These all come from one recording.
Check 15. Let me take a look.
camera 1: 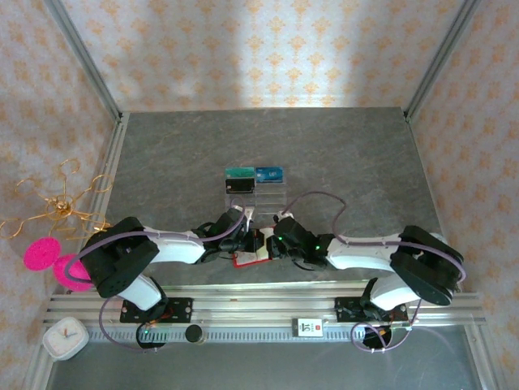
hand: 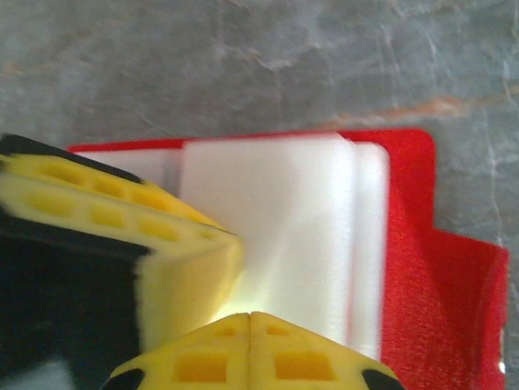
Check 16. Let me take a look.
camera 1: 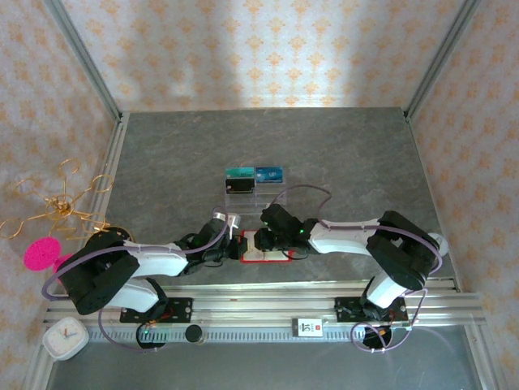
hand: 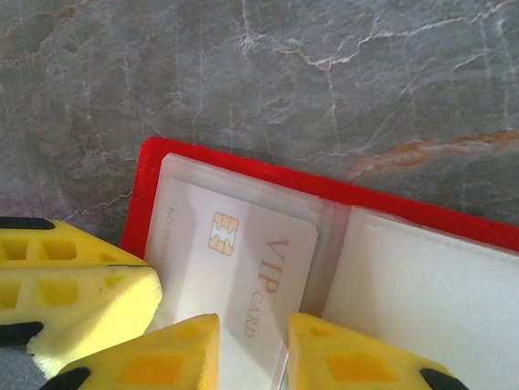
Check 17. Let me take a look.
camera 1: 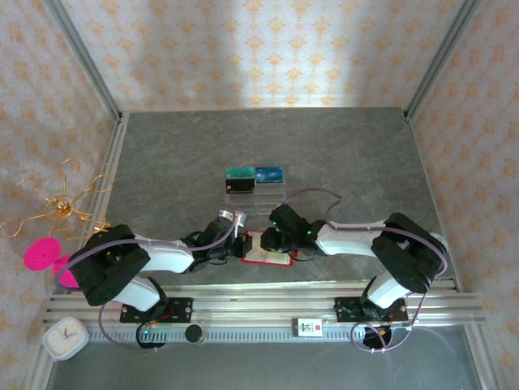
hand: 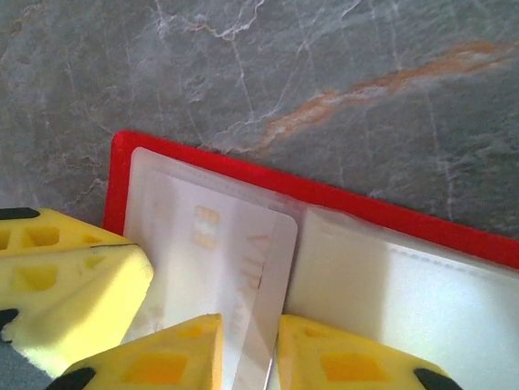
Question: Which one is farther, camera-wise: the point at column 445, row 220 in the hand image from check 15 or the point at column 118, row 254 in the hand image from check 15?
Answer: The point at column 445, row 220 in the hand image from check 15.

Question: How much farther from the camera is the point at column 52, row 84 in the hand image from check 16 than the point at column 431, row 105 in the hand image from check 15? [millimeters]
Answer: 43 mm.

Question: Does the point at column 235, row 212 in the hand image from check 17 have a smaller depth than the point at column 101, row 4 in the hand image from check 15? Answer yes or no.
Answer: Yes.

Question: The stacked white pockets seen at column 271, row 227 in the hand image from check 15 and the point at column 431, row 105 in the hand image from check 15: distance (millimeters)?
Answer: 60 mm.

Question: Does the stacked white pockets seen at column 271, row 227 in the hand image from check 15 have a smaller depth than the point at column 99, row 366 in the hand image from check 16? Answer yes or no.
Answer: No.

